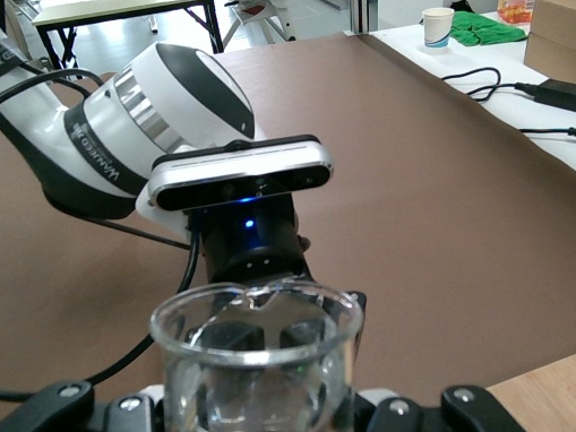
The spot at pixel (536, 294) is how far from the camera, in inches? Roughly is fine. Close to 16 in.
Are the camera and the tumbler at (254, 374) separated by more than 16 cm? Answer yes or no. No
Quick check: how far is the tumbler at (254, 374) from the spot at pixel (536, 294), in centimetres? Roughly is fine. That's roughly 39 cm.
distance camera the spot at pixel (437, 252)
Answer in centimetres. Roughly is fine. The camera is 47 cm from the spot at pixel (437, 252).
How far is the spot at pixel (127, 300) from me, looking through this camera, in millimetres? That's 478 mm.
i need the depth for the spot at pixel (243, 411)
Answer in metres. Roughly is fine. About 0.12 m.
